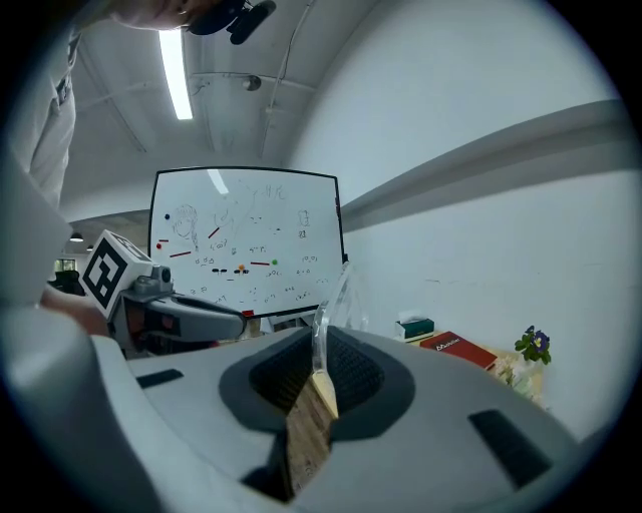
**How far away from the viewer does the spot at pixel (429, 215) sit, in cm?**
60.9 cm

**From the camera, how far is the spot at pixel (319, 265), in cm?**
93.2 cm

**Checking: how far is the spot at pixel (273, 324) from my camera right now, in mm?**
1289 mm

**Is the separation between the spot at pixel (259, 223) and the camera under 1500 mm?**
yes

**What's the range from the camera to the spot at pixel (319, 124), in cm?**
121.6 cm

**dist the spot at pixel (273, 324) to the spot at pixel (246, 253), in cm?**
83.3 cm

